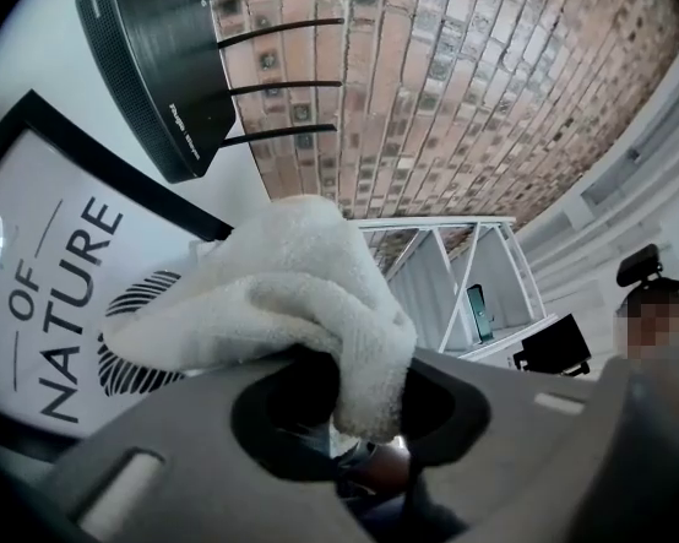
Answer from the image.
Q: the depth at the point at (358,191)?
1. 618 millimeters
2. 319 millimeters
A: 1
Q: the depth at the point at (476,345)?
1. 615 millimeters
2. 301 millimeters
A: 1
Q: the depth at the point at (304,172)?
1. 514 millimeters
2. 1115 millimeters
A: 1
